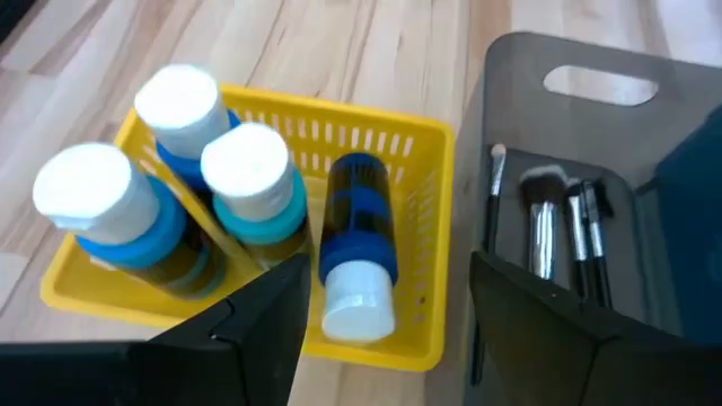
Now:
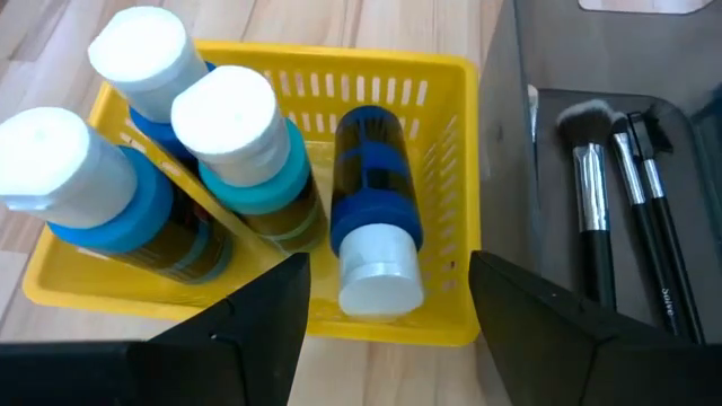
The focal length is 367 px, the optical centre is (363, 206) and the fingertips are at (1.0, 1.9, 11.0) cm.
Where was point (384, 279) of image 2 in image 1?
[362, 309]
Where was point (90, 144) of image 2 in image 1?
[132, 178]
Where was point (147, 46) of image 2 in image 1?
[185, 100]
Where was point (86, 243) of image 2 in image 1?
[108, 256]
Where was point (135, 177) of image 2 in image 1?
[159, 205]
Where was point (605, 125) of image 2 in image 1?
[560, 188]
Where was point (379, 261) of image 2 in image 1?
[359, 293]
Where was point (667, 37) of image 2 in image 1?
[617, 122]
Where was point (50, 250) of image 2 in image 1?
[67, 260]
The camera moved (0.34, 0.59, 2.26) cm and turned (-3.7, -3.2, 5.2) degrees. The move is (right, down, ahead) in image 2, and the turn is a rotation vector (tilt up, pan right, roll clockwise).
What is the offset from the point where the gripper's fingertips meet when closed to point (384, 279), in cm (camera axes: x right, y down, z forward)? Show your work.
Match in image 1: (362, 309)
Lens distortion: small
Corrected for the turn = (362, 309) rotated by (3.7, 3.2, -5.2) degrees = (391, 283)
Parallax in x = 391 - 384 = 7 px, too small to triangulate
Estimated depth ≈ 10.7 cm
Right of the camera = (x - centre x) · depth / focal length = (384 - 363) · 10.7 / 367 = 0.6 cm
Down from the camera = (y - centre y) · depth / focal length = (279 - 206) · 10.7 / 367 = 2.1 cm
Offset = (right, down, depth) - fingertips = (0.6, 2.1, 10.7) - (1.0, 1.9, 11.0) = (-0.4, 0.2, -0.3) cm
Would the fingertips close on that exact spot? yes
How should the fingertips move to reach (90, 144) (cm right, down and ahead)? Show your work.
Match in image 1: (132, 178)
Lens distortion: small
Corrected for the turn = (132, 178) rotated by (3.7, 3.2, -5.2) degrees = (156, 175)
Parallax in x = 156 - 90 = 66 px
Pixels from centre = 156 - 363 = -207 px
Depth = (focal length · move right - pixels from centre · move ahead) / parallax = (367 · 0.34 - (-207) · 2.26) / 66 = (124.78 - (-467.82)) / 66 = 592.6 / 66 = 9.0 cm
Right of the camera = (x - centre x) · depth / focal length = (90 - 363) · 9.0 / 367 = -6.7 cm
Down from the camera = (y - centre y) · depth / focal length = (144 - 206) · 9.0 / 367 = -1.5 cm
Offset = (right, down, depth) - fingertips = (-6.7, -1.5, 9.0) - (1.0, 1.9, 11.0) = (-7.7, -3.4, -2.0) cm
Would the fingertips close on that exact spot? no
